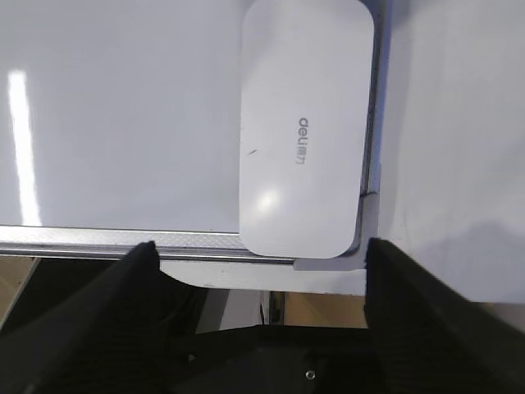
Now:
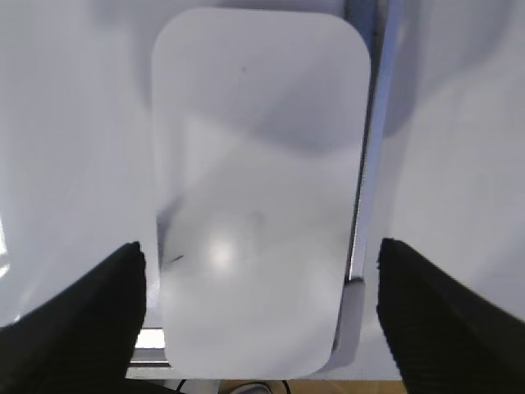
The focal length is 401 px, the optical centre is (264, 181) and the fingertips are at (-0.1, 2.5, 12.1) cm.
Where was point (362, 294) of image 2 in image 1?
[377, 203]
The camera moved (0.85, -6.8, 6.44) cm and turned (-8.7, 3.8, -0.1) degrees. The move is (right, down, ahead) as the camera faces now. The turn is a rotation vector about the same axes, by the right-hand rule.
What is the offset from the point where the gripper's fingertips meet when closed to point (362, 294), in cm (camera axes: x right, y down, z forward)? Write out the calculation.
In image 1: (377, 203)
Lens distortion: small
Corrected for the turn = (377, 203) rotated by (8.7, -3.8, 0.1) degrees = (349, 142)
Disparity in y = 142 - 294 = -152 px
Pixels from centre = 142 - 181 = -39 px
Depth = (focal length * move down - pixels from centre * move ahead) / disparity = (401 * (-6.8) - (-39) * 6.44) / (-152) = (-2726.8 - (-251.16)) / (-152) = -2475.64 / (-152) = 16.3 cm
Right of the camera = (x - centre x) * depth / focal length = (362 - 264) * 16.3 / 401 = 4.0 cm
Down from the camera = (y - centre y) * depth / focal length = (294 - 181) * 16.3 / 401 = 4.6 cm
From the fingertips = (right, down, depth) - fingertips = (4.0, 4.6, 16.3) - (-0.1, 2.5, 12.1) = (4.1, 2.1, 4.2) cm
Between the fingers? no
